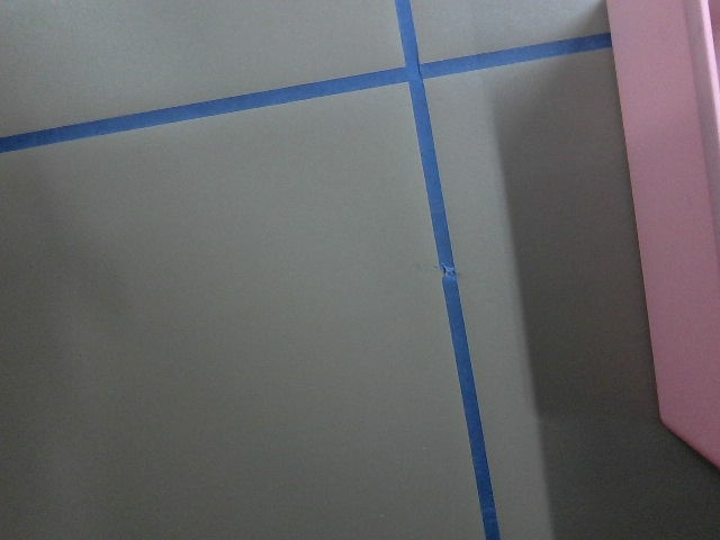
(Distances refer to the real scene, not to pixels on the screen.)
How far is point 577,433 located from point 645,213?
154 millimetres

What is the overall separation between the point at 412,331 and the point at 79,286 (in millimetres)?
226

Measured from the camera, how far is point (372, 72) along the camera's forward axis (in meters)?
0.347

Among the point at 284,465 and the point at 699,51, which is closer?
the point at 699,51

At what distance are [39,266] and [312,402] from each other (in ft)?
0.670

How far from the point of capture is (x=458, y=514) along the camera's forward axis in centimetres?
36.1

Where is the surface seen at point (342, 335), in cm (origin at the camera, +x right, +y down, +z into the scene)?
(-1.2, 4.3, 35.5)

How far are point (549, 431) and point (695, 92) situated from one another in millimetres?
225

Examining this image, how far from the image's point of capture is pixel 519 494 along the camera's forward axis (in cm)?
36.1

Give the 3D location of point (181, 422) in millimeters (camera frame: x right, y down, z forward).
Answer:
(-122, 102, 356)

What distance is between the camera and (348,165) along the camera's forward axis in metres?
0.350

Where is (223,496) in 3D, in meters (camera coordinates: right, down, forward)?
(-0.094, 0.153, 0.358)

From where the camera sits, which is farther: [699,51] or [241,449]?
[241,449]

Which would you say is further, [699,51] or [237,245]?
[237,245]

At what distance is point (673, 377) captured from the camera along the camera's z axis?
0.330 metres

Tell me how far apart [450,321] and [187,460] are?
203mm

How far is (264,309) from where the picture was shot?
0.353m

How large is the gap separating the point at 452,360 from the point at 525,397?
0.056 metres

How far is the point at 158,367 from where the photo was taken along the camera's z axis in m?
0.354

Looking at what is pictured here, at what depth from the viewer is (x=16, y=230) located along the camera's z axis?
349mm

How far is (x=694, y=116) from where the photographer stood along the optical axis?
0.266 m
